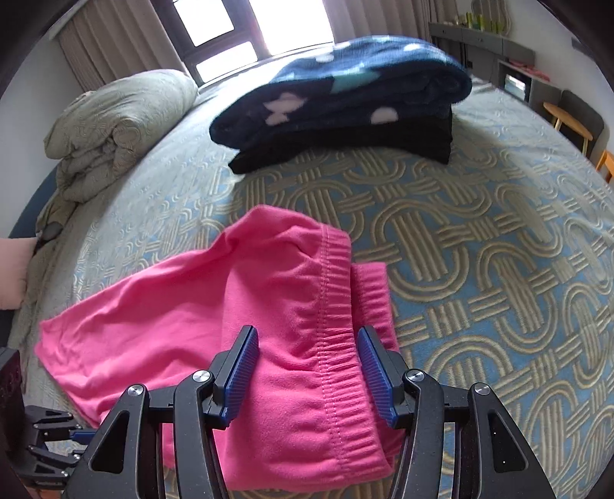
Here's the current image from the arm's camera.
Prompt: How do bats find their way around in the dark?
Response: Most bats use echolocation, making high-pitched calls and listening for the echoes.

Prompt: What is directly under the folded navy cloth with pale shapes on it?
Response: A folded black cloth

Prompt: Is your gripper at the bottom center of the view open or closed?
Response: It is open

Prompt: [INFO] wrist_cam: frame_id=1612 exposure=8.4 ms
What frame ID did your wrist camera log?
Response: Frame ID 1612

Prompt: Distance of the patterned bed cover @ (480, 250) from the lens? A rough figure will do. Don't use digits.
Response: one hundred forty-four millimetres

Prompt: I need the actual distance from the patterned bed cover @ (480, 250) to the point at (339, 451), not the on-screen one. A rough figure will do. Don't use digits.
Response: one hundred sixty-three millimetres

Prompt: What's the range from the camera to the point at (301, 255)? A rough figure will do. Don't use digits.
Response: one hundred thirty-three millimetres

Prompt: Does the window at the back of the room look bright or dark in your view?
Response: Bright

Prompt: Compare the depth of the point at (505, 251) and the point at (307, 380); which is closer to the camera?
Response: the point at (307, 380)

